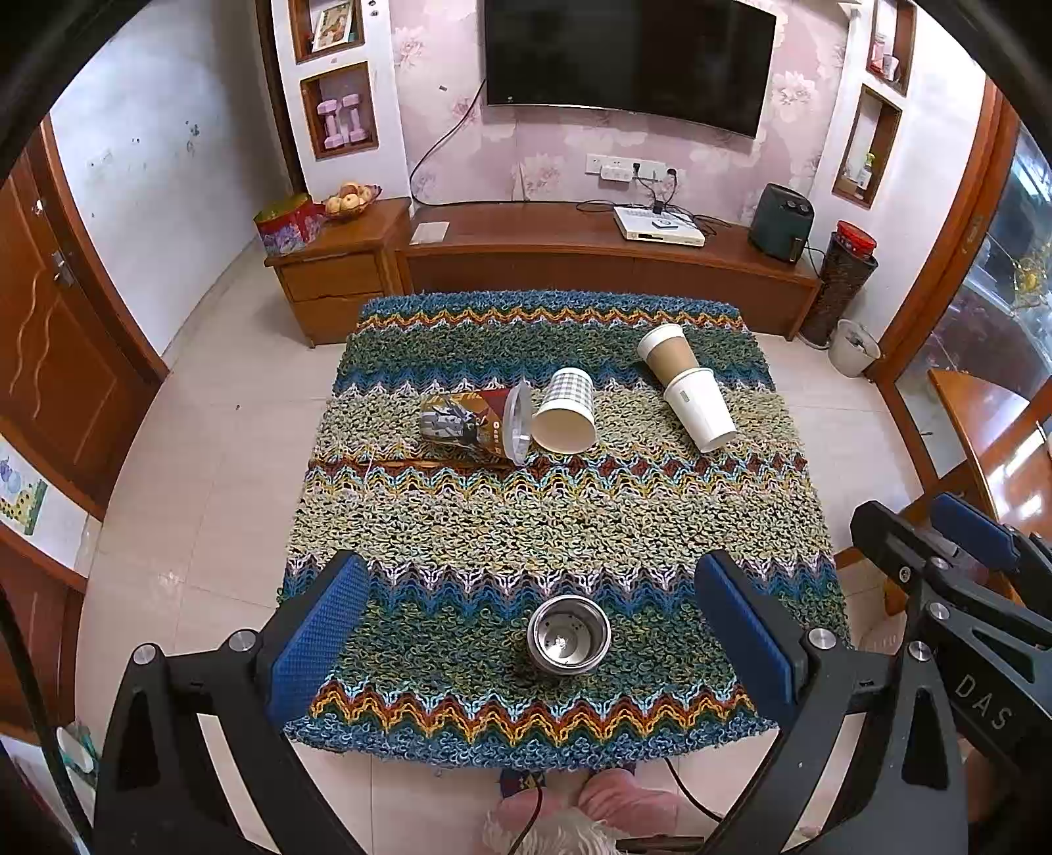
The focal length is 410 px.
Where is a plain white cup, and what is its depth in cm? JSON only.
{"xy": [700, 408], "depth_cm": 43.4}
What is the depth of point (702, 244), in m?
1.283
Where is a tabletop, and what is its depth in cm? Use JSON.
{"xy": [460, 526], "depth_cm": 41.4}
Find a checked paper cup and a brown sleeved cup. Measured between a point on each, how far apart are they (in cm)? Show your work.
Checked paper cup: at (567, 411), depth ≈ 41.0 cm
Brown sleeved cup: at (667, 352), depth ≈ 48.2 cm
Difference across the image ≈ 15.9 cm
Depth difference = 48.2 - 41.0 = 7.2 cm
Distance = √(difference across the image² + depth difference²) = √(15.9² + 7.2²) = 17.5 cm
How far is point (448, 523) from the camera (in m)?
0.415
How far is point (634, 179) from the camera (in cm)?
137.6
